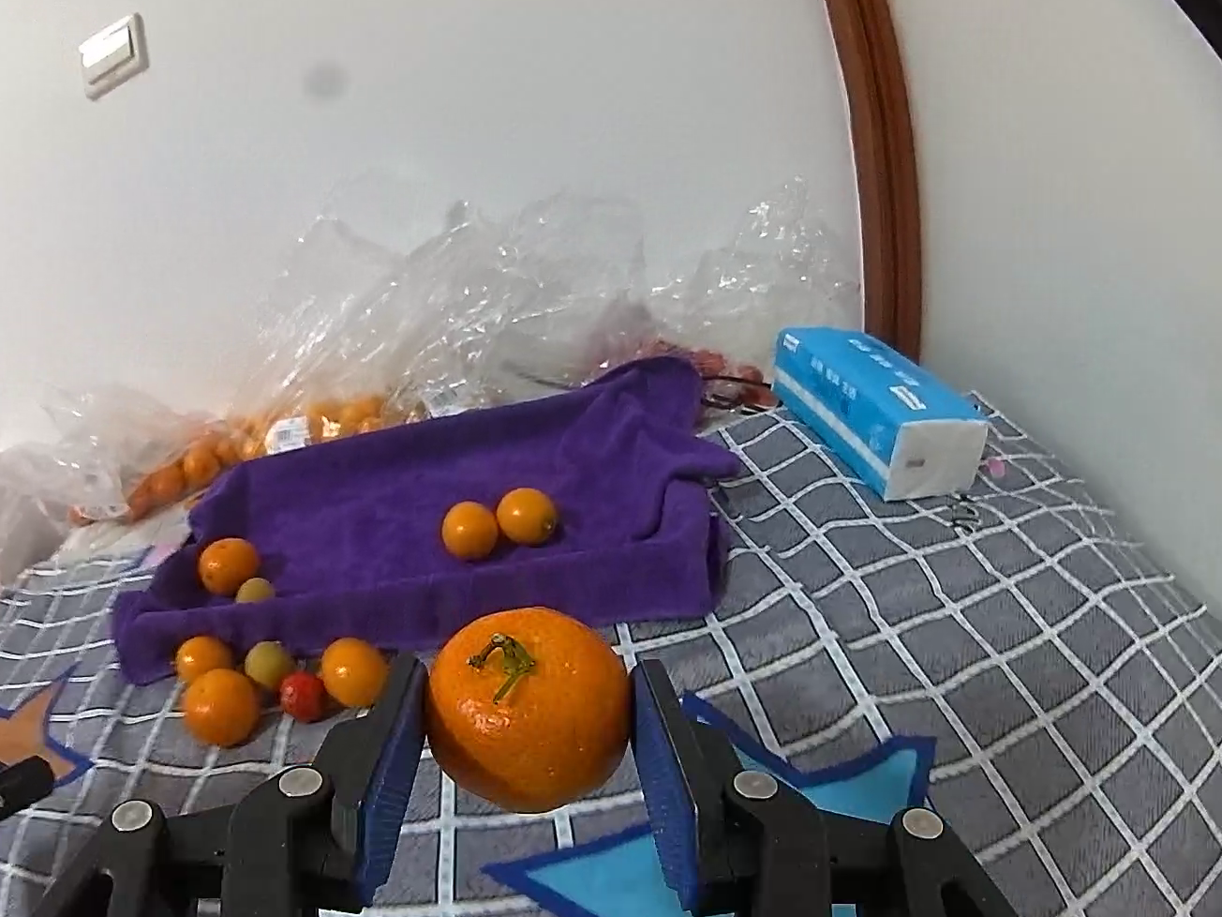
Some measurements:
If the arm drove the camera straight at either of the blue tissue pack or the large orange mandarin at (529, 707) at the same speed, which would leave more time to stop before impact?
(1) the large orange mandarin
(2) the blue tissue pack
=> 2
If the large orange mandarin at (529, 707) is nudged a bit to the left in the camera view, does the horizontal gap between it and the blue tissue pack shrink?
(1) yes
(2) no
=> 2
Would the camera flash's light be weaker by the time it reached the large orange mandarin at (529, 707) than at the blue tissue pack?
(1) no
(2) yes
=> 1
Would the claim that the blue tissue pack is larger than the large orange mandarin at (529, 707) be incorrect for the real objects?
(1) no
(2) yes
=> 1
If the arm's fingers were set just wide enough for the blue tissue pack, would they be too wide for the large orange mandarin at (529, 707)?
(1) no
(2) yes
=> 2
Viewed upside down, would the large orange mandarin at (529, 707) look lower in the photo than the blue tissue pack?
(1) yes
(2) no
=> 2
